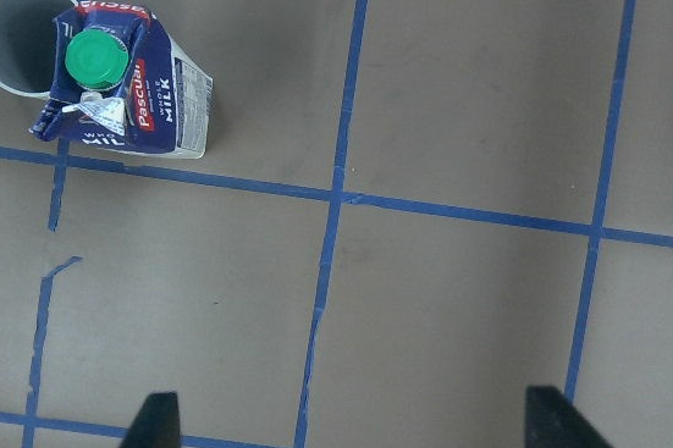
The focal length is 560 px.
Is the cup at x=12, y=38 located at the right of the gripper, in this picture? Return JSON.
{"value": false}
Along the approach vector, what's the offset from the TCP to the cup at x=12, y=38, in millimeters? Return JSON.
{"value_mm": 299}
